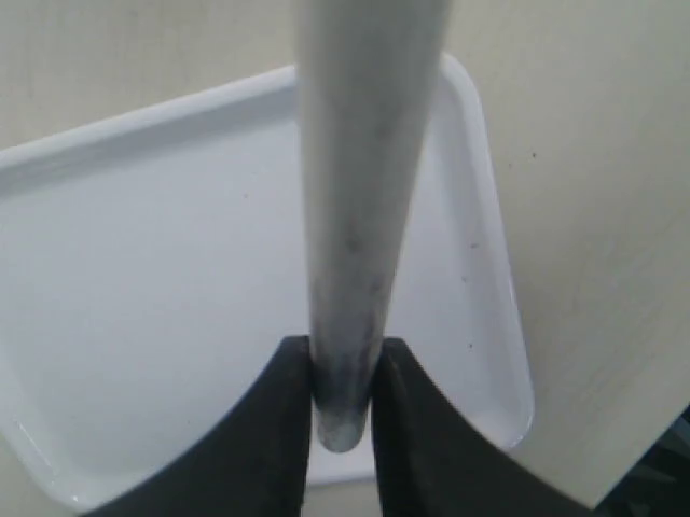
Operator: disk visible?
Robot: No
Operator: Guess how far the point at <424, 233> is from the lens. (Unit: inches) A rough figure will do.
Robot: 9
